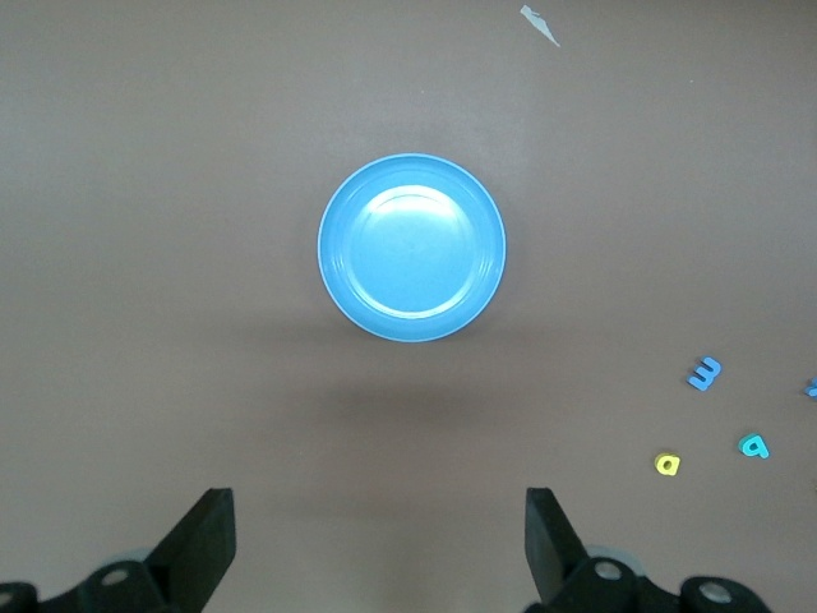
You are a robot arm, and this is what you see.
Specify the displacement of the fingertips to the blue plate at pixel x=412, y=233, resolved along the gripper's left-right, up-down and forward-back axes. Measure in m.
=> right by 0.010 m, up by 0.114 m and forward by 0.381 m
